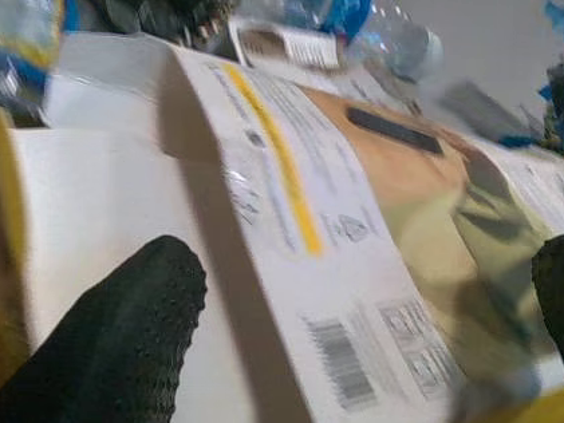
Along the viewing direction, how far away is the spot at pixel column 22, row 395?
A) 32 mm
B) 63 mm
B

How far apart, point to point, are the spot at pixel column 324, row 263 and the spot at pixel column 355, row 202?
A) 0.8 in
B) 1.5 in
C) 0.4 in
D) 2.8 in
A

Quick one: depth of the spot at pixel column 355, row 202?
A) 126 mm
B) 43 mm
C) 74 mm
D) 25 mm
A

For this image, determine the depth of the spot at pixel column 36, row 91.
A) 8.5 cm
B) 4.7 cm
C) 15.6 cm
C

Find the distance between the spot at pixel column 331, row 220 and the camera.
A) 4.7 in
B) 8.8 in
A

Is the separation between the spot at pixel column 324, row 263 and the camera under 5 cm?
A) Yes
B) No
B

